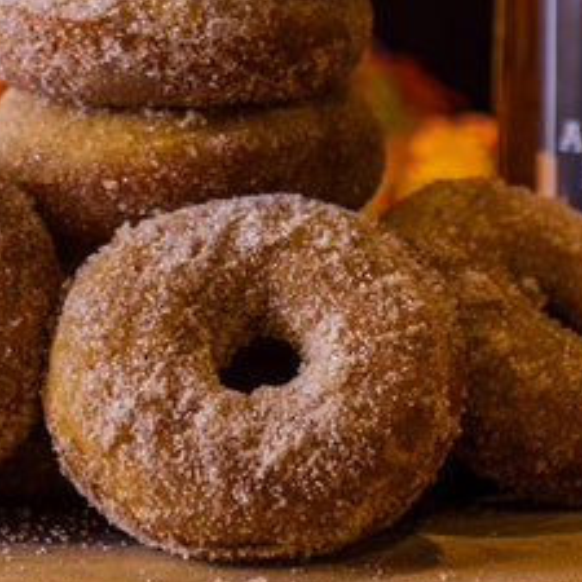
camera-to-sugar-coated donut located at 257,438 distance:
69.1cm
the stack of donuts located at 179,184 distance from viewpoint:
73.0cm
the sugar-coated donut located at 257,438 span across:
7.4cm
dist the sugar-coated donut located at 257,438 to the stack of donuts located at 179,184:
6.1cm
